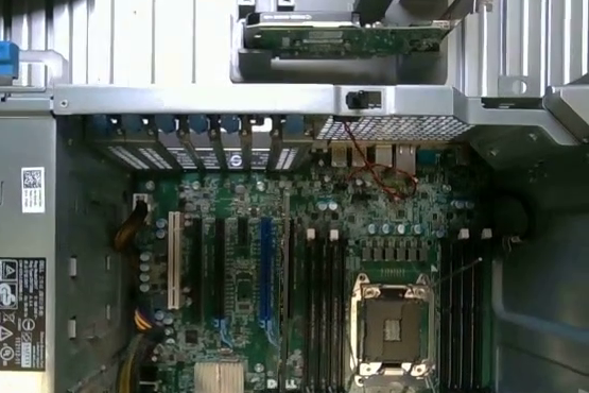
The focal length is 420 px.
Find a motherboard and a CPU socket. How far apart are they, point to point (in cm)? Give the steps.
Motherboard: pixel (330, 279), depth ≈ 37.9 cm
CPU socket: pixel (392, 329), depth ≈ 38.2 cm
Gap in the image plane ≈ 7.3 cm
Depth gap = 38.2 − 37.9 = 0.3 cm
Distance = √(gap in the image plane² + depth gap²) = √(7.3² + 0.3²) = 7.3 cm
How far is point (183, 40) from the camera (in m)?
0.401
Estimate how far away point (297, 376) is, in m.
0.382
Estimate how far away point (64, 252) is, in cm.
24.8
